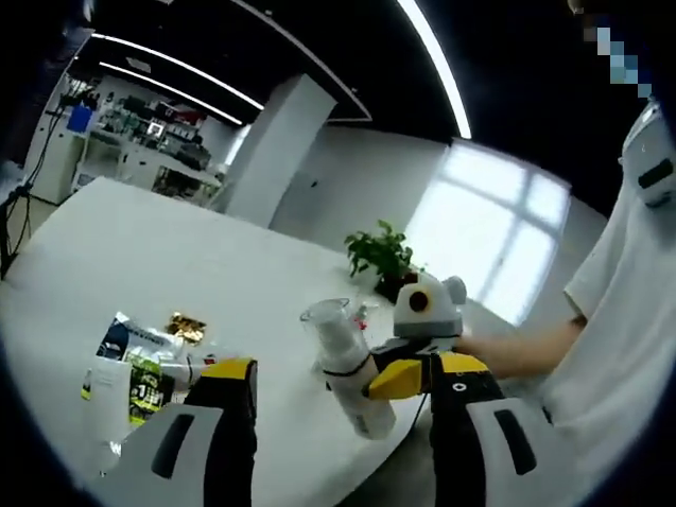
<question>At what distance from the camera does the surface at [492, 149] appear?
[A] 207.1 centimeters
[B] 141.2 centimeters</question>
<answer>A</answer>
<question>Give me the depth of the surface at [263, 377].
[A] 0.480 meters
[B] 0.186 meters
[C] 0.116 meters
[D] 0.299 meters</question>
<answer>D</answer>
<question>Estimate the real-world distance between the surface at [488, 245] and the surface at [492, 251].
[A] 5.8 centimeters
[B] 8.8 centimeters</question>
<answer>B</answer>
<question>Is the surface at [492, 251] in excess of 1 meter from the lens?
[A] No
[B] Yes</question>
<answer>B</answer>
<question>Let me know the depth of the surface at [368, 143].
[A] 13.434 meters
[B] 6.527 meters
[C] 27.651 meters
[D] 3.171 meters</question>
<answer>D</answer>
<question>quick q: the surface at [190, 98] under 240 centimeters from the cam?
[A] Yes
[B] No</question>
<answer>B</answer>
